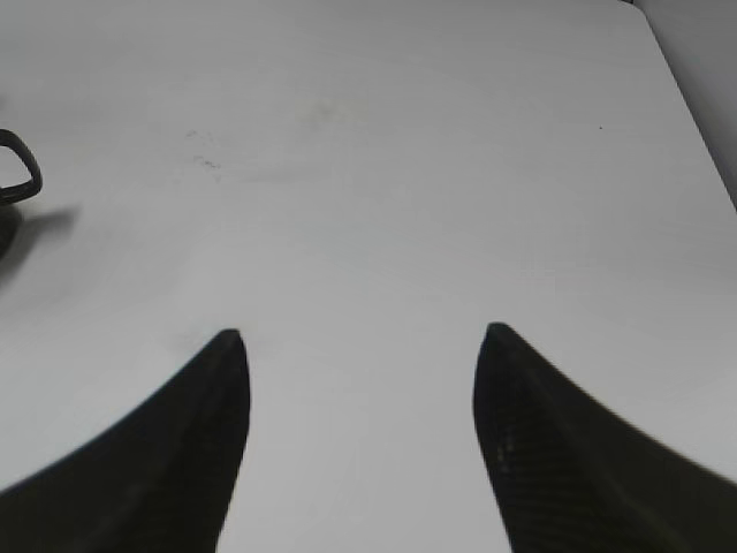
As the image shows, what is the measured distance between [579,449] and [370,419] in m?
0.257

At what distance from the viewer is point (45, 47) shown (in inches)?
21.10

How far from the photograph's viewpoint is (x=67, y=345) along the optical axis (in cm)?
34.7

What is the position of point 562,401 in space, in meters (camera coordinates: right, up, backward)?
(0.030, -0.023, -0.089)

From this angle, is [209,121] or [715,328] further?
[209,121]

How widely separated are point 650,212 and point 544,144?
0.321 ft

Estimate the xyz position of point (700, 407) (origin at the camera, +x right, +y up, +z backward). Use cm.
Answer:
(19.2, -8.8, -33.2)

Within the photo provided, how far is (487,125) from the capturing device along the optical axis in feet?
1.573

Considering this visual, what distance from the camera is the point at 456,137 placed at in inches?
18.44

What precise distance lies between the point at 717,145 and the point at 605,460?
0.511 meters

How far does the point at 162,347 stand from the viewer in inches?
13.67

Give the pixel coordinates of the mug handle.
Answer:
[20, 168]

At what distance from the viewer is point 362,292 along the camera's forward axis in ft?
1.229

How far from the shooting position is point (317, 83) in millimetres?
509

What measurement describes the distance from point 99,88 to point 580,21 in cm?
46.8

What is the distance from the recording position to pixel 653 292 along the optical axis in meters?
0.379

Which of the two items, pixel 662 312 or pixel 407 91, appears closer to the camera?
pixel 662 312

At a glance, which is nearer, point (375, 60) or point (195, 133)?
point (195, 133)
